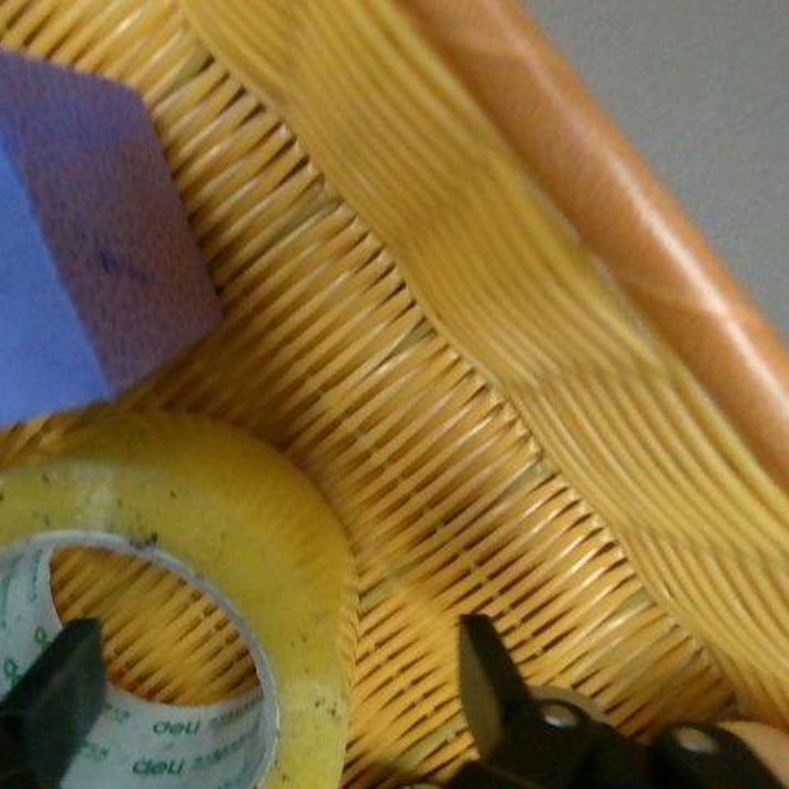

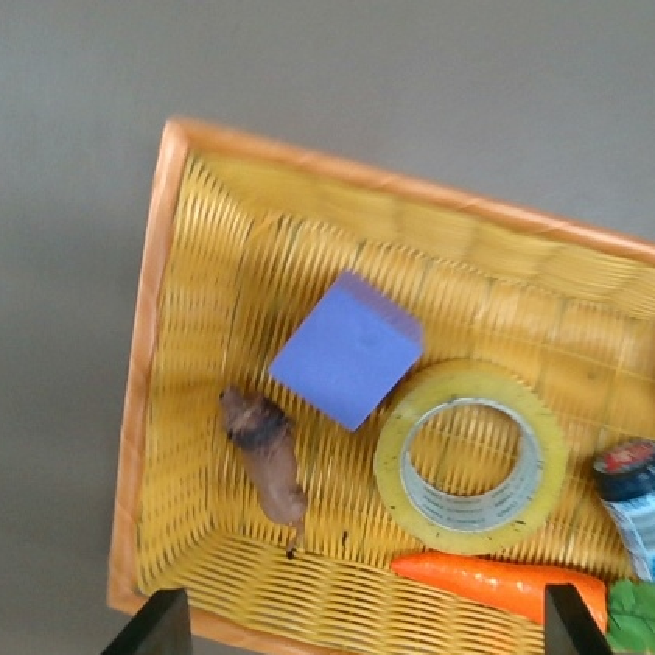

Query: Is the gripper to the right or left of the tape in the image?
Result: Left.
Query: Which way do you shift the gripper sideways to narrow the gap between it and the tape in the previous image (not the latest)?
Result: Left.
